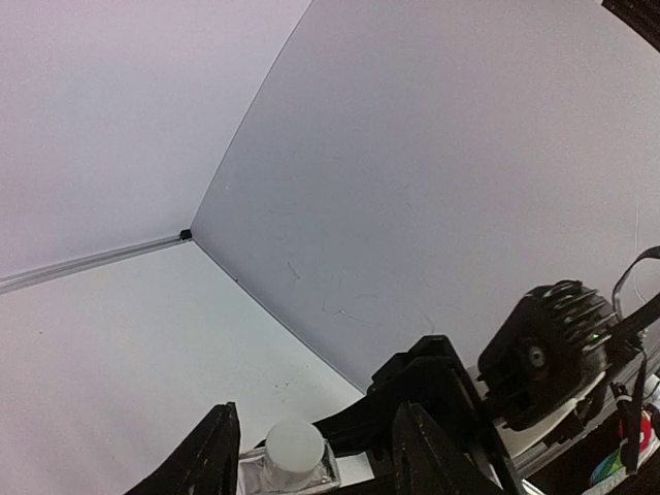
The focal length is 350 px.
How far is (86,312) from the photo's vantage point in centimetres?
50.4

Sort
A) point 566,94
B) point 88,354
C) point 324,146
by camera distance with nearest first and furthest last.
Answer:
point 88,354 → point 566,94 → point 324,146

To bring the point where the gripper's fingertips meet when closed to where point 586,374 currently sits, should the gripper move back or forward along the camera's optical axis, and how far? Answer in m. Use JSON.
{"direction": "back", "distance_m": 0.019}

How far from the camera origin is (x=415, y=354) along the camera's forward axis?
16.9 centimetres

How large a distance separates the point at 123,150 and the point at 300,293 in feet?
1.587

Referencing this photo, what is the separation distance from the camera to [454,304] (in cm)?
65.7

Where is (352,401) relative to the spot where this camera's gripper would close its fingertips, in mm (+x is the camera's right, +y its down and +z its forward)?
(66, 292, 605)

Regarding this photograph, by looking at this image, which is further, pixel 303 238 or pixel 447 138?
pixel 303 238

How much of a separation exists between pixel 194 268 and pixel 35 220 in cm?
38.3

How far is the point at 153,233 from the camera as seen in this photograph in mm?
771

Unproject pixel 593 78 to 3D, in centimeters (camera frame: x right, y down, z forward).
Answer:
(50.6, -30.1, 46.8)

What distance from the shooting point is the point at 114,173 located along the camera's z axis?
56.7cm

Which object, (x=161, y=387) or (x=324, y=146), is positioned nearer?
(x=161, y=387)

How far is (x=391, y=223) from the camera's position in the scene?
2.251 feet

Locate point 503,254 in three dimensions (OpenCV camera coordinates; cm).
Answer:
(34.4, 2.5, 60.2)

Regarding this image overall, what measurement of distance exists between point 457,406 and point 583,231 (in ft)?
1.927

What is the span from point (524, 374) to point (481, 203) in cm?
57.1

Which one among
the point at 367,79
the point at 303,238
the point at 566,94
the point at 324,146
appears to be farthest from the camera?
the point at 303,238

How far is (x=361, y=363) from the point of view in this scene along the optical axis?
2.473 feet

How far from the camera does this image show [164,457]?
39.5cm

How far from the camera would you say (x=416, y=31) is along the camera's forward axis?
1.952 ft

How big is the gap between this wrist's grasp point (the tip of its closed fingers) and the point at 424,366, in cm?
7.3

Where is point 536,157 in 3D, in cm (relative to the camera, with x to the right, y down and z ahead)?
(39.4, -15.3, 54.8)

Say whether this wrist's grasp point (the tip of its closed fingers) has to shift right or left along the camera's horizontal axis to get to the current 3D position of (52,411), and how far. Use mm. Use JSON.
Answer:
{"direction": "left", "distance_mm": 366}

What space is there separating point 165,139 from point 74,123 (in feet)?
0.687

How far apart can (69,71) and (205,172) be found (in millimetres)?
446
